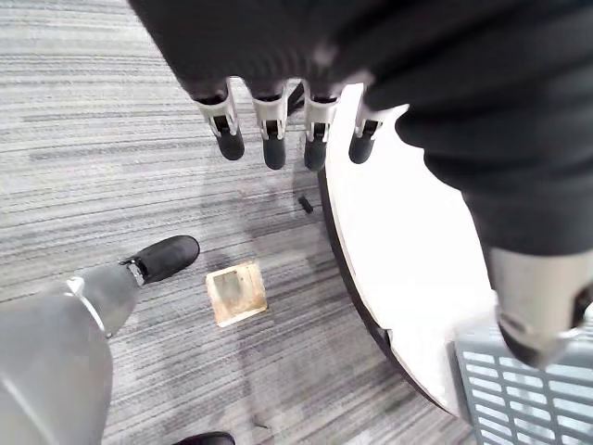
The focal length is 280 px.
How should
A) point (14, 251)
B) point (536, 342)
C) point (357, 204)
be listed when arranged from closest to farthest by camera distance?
point (536, 342) → point (357, 204) → point (14, 251)

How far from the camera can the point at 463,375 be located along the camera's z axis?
349mm

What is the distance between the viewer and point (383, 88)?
70 mm

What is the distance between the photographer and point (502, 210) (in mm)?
68

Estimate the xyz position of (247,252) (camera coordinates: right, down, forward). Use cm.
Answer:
(-12.7, 4.8, 63.1)

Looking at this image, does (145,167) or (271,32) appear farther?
(145,167)

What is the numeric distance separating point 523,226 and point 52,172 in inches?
27.60

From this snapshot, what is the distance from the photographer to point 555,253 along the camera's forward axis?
68 mm

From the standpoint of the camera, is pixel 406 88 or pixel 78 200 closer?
pixel 406 88

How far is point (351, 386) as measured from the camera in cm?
68.6

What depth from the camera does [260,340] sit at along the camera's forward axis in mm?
621

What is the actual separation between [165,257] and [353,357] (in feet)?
1.622

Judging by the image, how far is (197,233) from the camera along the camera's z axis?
0.598 m

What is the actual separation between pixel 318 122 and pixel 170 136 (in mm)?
561

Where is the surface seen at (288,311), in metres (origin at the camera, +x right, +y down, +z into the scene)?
(-0.036, 0.187, 0.649)

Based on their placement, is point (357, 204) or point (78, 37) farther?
point (78, 37)

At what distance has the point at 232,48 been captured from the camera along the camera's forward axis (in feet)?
0.214

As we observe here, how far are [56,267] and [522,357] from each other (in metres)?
0.667

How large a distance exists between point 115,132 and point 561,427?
0.790 metres

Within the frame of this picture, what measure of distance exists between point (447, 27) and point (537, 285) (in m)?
0.069

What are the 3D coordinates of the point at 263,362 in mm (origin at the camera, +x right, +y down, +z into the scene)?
(-89, 290, 617)

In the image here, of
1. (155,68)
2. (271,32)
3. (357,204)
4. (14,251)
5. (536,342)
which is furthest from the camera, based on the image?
(155,68)

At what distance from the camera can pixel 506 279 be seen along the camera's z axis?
0.270 feet
